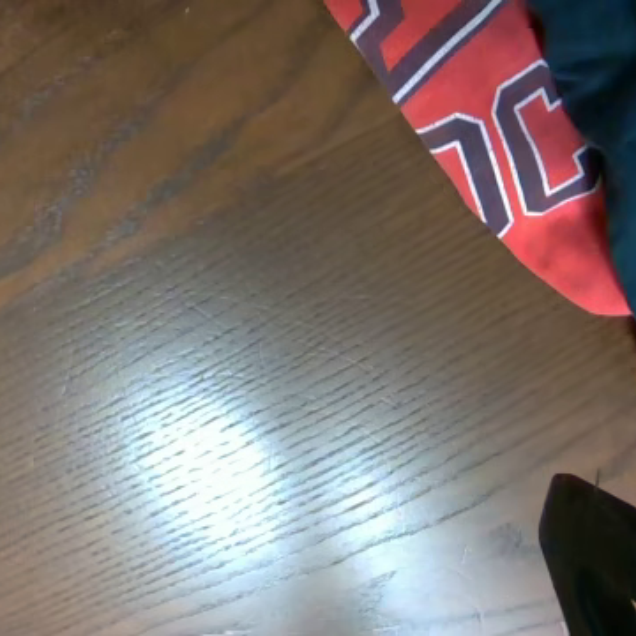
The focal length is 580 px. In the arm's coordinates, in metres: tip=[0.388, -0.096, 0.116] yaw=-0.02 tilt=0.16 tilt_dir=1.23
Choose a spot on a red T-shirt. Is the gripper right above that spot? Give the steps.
Red T-shirt: at (449, 50)
Spot straight below the gripper: (239, 315)
Offset right in the image ≈ 0.066 m
Offset up in the image ≈ 0.090 m
Image right, in the arm's axes = (cos(yaw), sin(yaw)) = (cos(-0.02), sin(-0.02)) = (1.000, -0.020)
Image up, in the arm's axes = (-sin(yaw), cos(yaw)) = (0.020, 1.000)
Move = offset right × image right + offset up × image up = 0.066 × (1.000, -0.020) + 0.090 × (0.020, 1.000) = (0.068, 0.089) m
Target = tip + move = (0.388, -0.096) + (0.068, 0.089) = (0.456, -0.007) m
Length of the move = √(0.068² + 0.089²) = 0.112 m
Lined up (within 0.02 m)? 0.112 ≥ 0.02, so no
